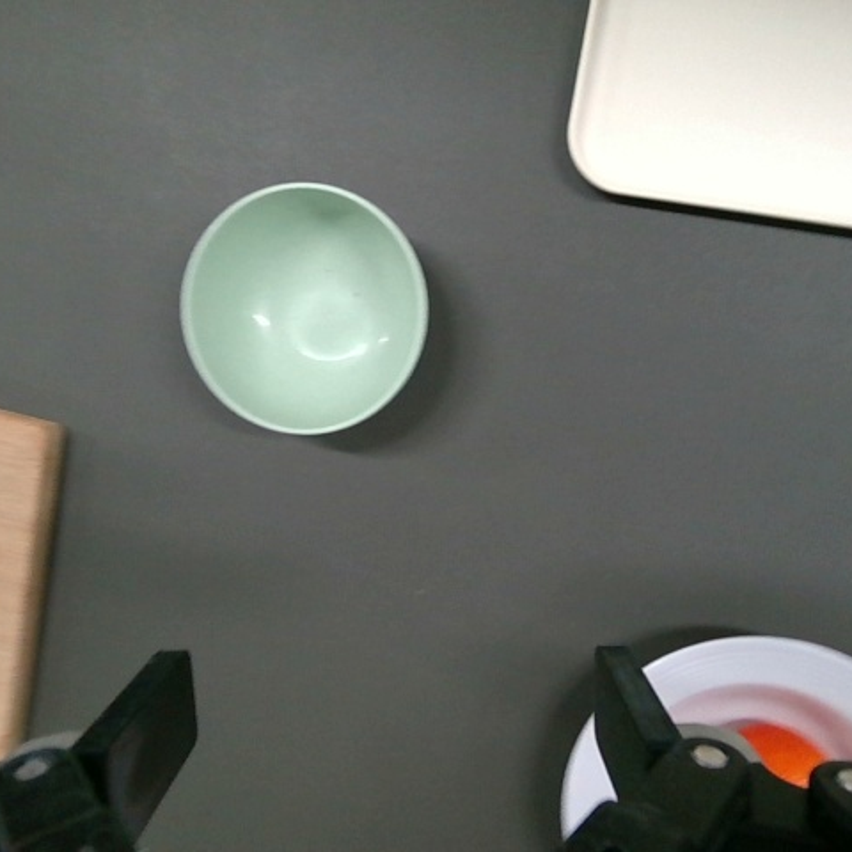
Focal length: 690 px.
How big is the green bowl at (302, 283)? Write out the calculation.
Physical size: about 13.5 cm
Opposite edges: (304, 183), (304, 433)
Size in the image = 433 - 183 = 250 px
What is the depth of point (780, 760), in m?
0.413
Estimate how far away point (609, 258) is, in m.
0.405
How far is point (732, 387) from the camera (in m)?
0.406
